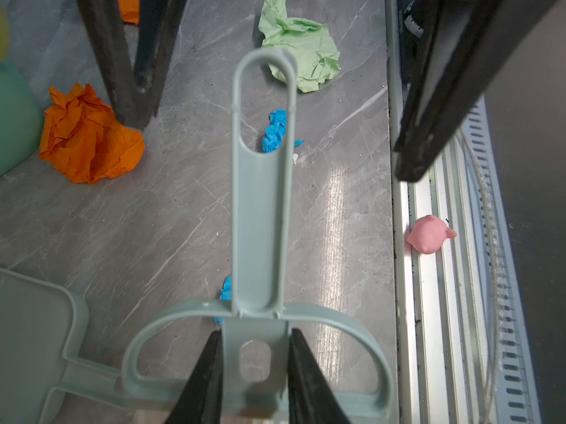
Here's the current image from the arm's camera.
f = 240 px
Input: Would you say the spot at <132, 386> sits under 3 inches away from the camera? Answer in JSON.
Output: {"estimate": false}
Input: I need to know which of the spot at <109, 288> and the spot at <122, 78> is farther from the camera. Answer in JSON.
Output: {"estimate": "spot at <109, 288>"}
Input: What's the distance from my viewpoint to the spot at <189, 244> (inches)? Roughly is fine. Answer in JSON.
Output: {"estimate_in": 10}
Input: Please give distance of the spot at <355, 343> from the spot at <92, 91>. Measure in inches. Roughly is fine. Answer in JSON.
Output: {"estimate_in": 15}
Input: depth from camera for the spot at <355, 343>
Measure in inches. Roughly is fine. Answer in JSON.
Output: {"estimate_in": 10}
